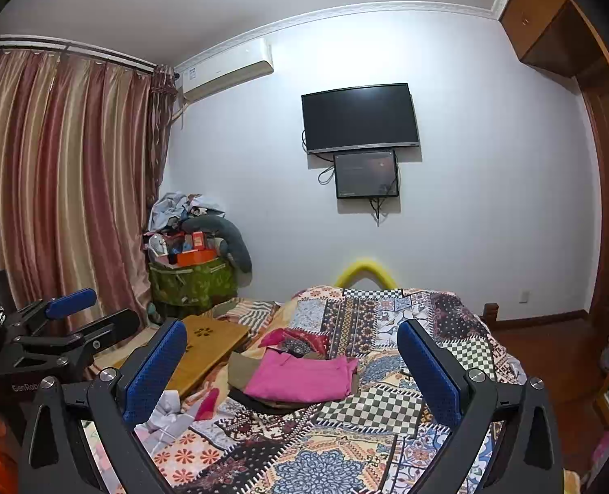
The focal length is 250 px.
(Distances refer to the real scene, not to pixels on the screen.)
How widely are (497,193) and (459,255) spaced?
518 mm

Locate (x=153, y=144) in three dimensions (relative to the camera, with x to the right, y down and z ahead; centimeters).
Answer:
(-129.3, -90.1, 176.7)

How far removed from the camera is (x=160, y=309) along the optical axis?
1760mm

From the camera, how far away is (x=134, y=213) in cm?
165.5

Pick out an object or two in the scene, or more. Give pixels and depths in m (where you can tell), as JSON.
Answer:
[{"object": "striped curtain", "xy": [54, 194]}, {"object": "wooden lap desk", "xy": [212, 344], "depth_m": 0.826}]

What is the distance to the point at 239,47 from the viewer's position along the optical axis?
4.857 feet

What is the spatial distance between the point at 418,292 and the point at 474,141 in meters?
1.178

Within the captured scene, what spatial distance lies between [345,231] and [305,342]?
102.0cm

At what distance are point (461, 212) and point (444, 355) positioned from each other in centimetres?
165.8

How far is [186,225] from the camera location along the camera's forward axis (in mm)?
1768

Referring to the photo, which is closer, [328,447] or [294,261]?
[328,447]

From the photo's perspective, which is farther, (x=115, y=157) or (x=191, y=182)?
(x=191, y=182)

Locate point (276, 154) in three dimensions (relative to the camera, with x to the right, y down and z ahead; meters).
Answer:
(-0.200, -0.664, 1.723)

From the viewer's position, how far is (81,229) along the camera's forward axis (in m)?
1.160

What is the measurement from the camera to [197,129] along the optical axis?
1.900 m

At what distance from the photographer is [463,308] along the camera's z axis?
0.700m

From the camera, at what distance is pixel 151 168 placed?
180.8cm

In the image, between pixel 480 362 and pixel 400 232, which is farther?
pixel 400 232
